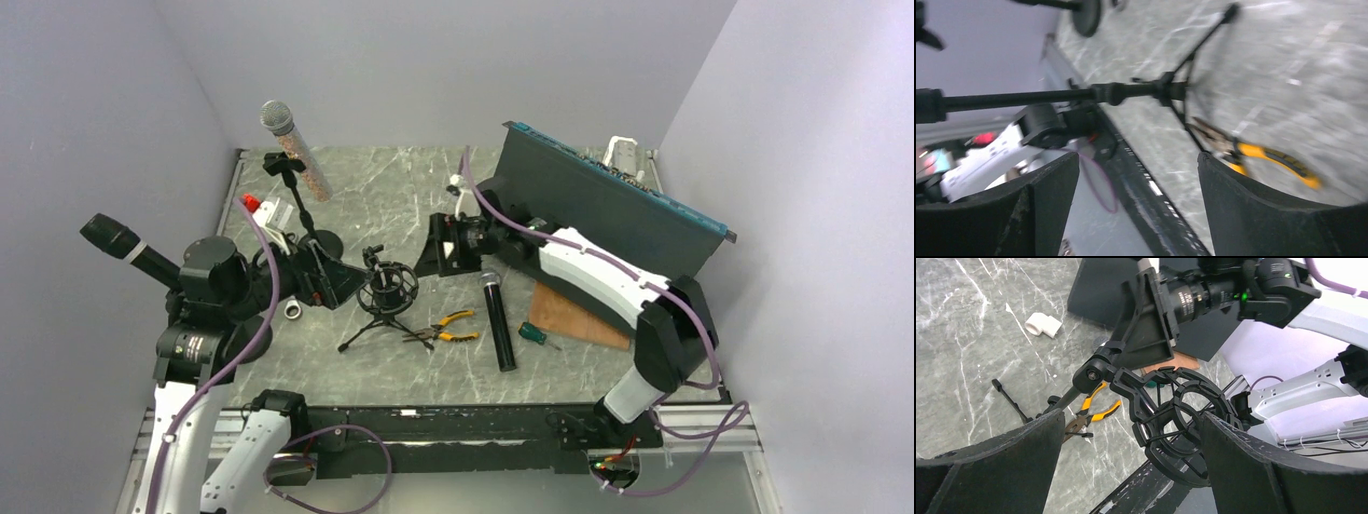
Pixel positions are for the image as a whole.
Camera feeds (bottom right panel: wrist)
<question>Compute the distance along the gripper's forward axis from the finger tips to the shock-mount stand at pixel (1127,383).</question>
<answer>Approx. 1.4 inches.</answer>
